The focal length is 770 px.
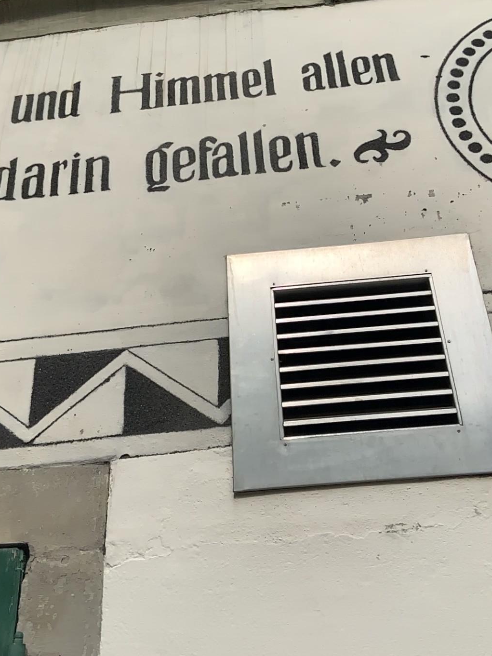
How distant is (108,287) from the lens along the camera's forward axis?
5.83 feet

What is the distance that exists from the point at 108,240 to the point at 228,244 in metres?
0.29

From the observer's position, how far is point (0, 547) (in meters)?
1.52

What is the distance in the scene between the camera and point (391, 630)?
1363mm

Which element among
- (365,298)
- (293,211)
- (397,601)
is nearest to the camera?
(397,601)

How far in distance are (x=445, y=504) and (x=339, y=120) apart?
3.29ft

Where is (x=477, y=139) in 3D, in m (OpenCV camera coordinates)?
(0.58, -0.47, 1.88)

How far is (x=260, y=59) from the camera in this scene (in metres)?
2.10

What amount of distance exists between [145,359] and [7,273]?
0.42m

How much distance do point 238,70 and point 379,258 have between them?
2.40ft

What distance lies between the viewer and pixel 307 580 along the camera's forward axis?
1.42 m

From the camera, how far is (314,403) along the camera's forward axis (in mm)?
1630

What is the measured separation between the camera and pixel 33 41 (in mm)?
2252

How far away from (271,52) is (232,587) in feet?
4.65

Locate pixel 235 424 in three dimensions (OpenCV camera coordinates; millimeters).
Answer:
(-21, 194, 1564)

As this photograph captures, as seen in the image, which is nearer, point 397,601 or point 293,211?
point 397,601

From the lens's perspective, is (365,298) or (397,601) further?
(365,298)

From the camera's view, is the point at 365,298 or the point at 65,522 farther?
the point at 365,298

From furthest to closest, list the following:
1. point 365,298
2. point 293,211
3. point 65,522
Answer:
point 293,211 → point 365,298 → point 65,522

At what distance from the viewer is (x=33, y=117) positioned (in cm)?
208

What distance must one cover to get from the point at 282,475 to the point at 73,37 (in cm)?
147

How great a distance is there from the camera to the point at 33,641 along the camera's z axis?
1.44m

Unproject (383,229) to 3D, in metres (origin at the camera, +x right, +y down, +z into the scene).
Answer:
(0.32, -0.23, 1.79)
